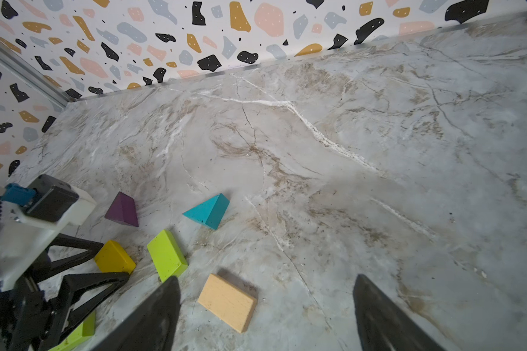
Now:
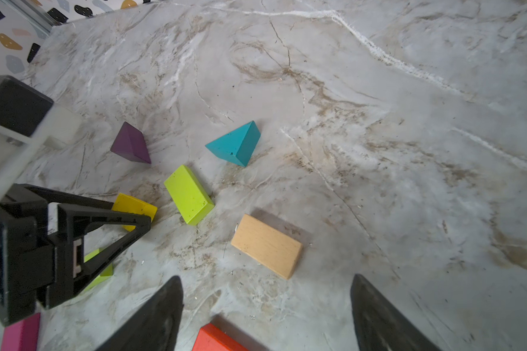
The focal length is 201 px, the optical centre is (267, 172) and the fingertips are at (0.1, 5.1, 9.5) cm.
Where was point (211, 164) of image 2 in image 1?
[188, 227]
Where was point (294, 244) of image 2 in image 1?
[248, 300]
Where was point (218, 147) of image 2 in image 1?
[192, 215]
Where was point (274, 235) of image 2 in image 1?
[232, 292]
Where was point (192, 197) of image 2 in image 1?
[169, 258]
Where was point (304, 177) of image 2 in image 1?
[261, 239]
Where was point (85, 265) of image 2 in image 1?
[71, 318]
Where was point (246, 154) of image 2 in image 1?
[215, 220]
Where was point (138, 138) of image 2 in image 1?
[129, 207]
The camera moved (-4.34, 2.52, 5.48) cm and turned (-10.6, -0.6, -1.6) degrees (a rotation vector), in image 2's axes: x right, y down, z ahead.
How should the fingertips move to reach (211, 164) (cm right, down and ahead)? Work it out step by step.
Same point in image 1: (188, 227)
Lens distortion: small, but non-square pixels can throw off triangulation
Depth: about 23.8 cm
Right of the camera: about -6.7 cm
Down from the camera: about -0.8 cm
From the fingertips = (right, down, depth) - fingertips = (-6.7, -0.8, 23.8) - (0.1, 5.1, 9.5) = (-6.8, -5.9, 14.3) cm
Between the fingers? no
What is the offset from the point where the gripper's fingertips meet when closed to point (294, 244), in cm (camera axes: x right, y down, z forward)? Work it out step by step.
Same point in image 1: (248, 300)
Lens distortion: small
Corrected for the turn = (248, 300) rotated by (10.6, 0.6, 1.6) degrees = (249, 252)
Disparity in x = 249 - 294 = -45 px
Pixels from centre = 249 - 267 = -18 px
Depth = (focal length * move right - pixels from centre * move ahead) / disparity = (201 * (-4.34) - (-18) * 5.48) / (-45) = (-872.34 - (-98.64)) / (-45) = -773.7 / (-45) = 17.2 cm
Right of the camera: about 2.3 cm
Down from the camera: about 5.8 cm
From the fingertips = (right, down, depth) - fingertips = (2.3, 5.8, 17.2) - (0.1, 5.1, 9.5) = (2.2, 0.7, 7.7) cm
Between the fingers? no
